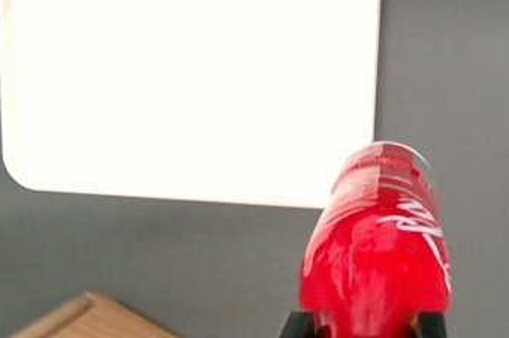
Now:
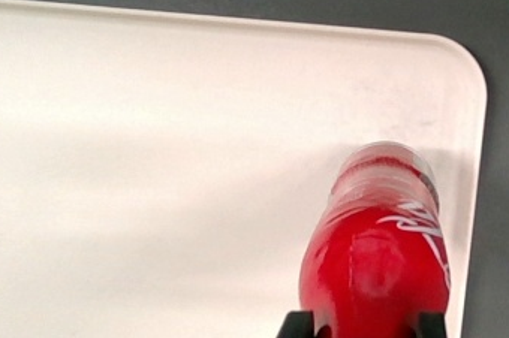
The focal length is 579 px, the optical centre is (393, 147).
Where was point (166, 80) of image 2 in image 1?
out of view
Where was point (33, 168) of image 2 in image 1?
[107, 31]
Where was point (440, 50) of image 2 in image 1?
out of view
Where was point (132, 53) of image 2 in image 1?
out of view
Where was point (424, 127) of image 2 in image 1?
out of view
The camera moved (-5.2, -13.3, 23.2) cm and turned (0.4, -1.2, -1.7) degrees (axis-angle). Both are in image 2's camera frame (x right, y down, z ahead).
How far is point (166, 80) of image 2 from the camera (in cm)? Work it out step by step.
Match in image 1: out of view, so can't triangulate
Estimated depth ≈ 34.2 cm
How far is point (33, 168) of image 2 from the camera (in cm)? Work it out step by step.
Match in image 1: (107, 31)
Lens distortion: small
Without the rotation = (107, 31) rotated by (-0.4, 1.2, 1.7) degrees = (126, 28)
Parallax in y = 28 - 168 = -140 px
Pixels from centre = 28 - 147 = -119 px
Depth = (focal length × move down - pixels from centre × move ahead) / parallax = (579 × (-13.3) - (-119) × 23.2) / (-140) = (-7700.7 - (-2760.8)) / (-140) = -4939.9 / (-140) = 35.3 cm
